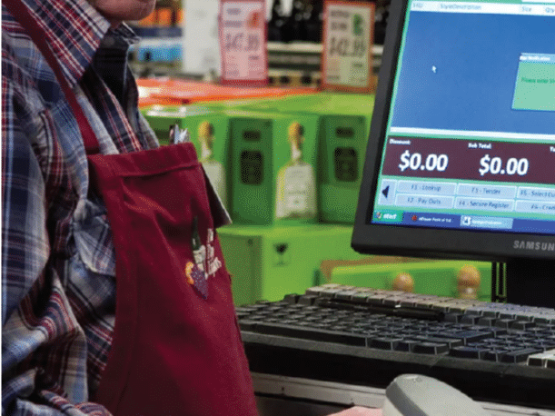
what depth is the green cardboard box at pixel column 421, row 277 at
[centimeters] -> It's about 313.9 centimeters away.
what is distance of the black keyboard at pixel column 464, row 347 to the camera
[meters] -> Close to 1.959 meters.
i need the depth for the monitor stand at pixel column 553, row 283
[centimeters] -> Estimated at 226.5 centimeters.
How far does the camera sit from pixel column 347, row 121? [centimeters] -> Depth: 341.5 centimeters.
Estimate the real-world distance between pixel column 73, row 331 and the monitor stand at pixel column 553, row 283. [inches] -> Straight line: 25.2 inches.
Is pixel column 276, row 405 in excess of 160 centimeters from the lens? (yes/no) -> yes
